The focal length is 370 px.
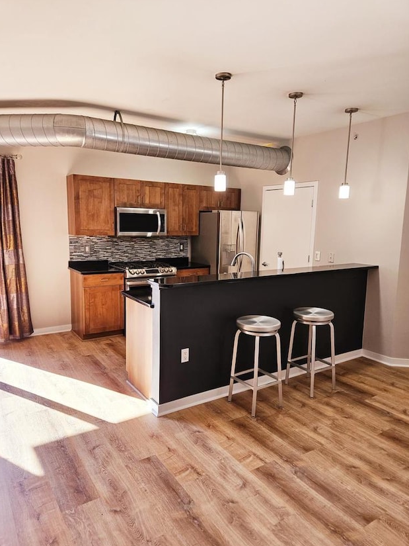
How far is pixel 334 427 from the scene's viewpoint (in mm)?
2856

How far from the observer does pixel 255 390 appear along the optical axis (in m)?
2.97

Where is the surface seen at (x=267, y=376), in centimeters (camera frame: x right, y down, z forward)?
(62, 103, 370)

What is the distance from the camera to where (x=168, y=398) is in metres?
3.03

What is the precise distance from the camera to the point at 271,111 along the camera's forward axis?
3809 mm

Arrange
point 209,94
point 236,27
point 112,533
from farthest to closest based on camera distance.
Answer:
point 209,94
point 236,27
point 112,533

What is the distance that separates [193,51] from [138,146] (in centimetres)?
145

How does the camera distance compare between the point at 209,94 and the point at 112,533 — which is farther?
the point at 209,94

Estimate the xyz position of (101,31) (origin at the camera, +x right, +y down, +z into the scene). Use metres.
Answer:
(-0.62, -1.44, 2.25)

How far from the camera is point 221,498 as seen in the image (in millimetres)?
2102

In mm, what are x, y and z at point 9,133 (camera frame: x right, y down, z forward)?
(-1770, -1266, 3410)

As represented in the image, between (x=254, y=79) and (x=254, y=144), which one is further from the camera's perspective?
(x=254, y=144)

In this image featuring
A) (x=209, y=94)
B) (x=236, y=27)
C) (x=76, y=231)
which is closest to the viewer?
(x=236, y=27)

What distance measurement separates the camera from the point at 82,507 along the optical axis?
2.02 meters

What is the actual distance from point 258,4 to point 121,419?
2868 millimetres

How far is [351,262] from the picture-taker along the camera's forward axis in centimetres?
442

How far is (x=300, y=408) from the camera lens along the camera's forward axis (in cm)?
315

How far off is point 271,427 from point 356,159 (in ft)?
10.1

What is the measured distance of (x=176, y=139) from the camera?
402 cm

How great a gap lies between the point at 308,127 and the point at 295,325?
233 cm

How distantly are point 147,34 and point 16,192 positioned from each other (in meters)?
3.03

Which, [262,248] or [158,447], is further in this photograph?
[262,248]

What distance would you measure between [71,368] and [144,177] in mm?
2957
